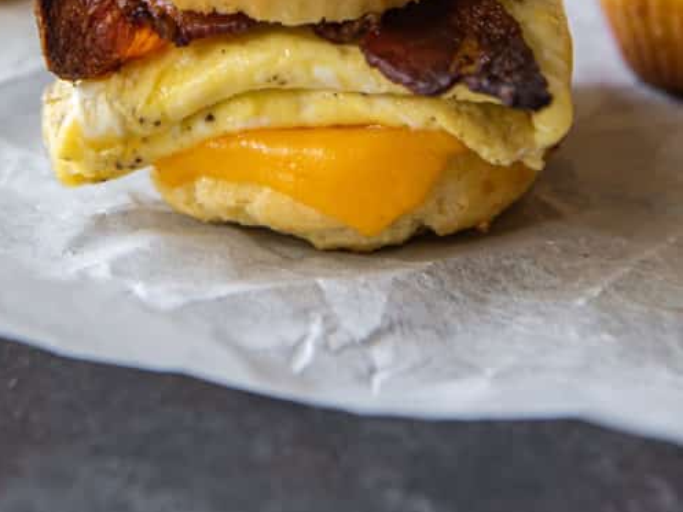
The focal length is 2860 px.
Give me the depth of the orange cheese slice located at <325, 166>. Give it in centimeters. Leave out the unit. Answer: 52.3
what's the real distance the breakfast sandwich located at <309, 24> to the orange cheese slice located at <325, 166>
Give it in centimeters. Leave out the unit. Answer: 2.6
